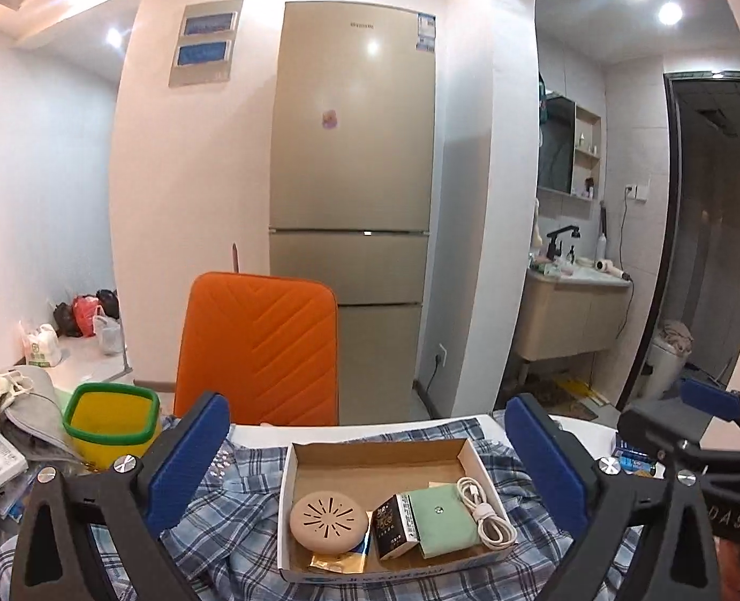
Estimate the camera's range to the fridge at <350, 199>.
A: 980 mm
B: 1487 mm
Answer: A
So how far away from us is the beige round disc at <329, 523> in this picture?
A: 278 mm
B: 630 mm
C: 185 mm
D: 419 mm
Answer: A
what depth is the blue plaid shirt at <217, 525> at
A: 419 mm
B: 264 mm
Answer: B
